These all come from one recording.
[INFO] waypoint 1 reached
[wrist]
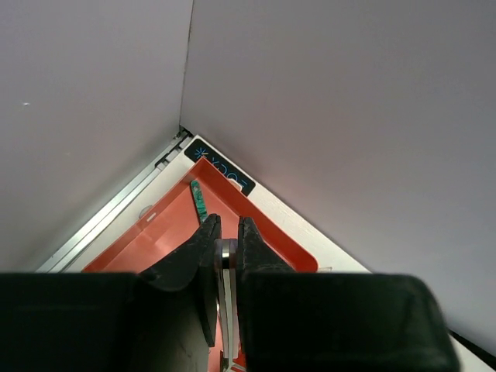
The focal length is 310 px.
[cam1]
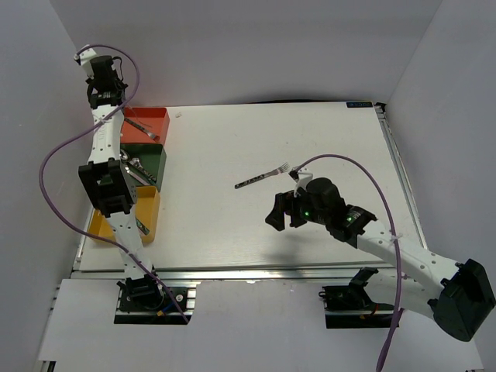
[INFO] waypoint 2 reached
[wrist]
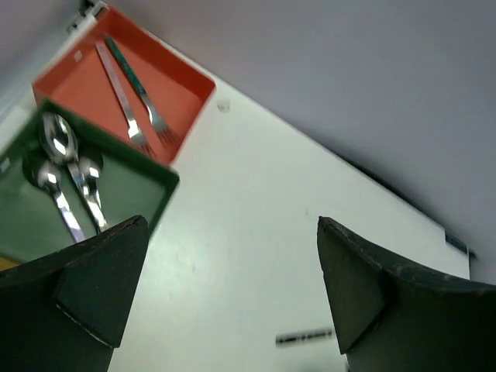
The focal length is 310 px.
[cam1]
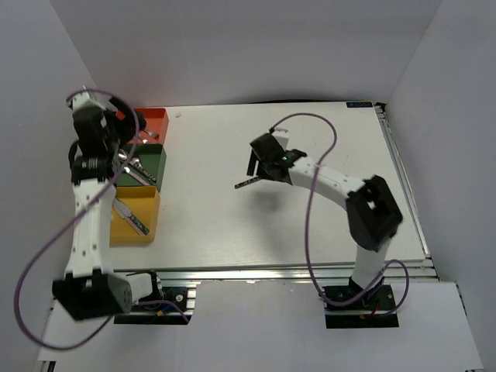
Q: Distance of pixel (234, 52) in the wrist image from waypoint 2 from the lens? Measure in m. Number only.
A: 0.549
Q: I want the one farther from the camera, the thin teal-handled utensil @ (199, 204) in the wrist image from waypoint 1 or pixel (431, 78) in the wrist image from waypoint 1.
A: thin teal-handled utensil @ (199, 204) in the wrist image from waypoint 1
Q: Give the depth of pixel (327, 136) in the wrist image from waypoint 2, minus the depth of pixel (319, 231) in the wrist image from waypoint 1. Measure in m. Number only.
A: 0.216
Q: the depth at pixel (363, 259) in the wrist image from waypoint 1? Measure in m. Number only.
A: 0.455
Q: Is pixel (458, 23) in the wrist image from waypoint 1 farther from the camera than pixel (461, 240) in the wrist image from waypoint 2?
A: No.
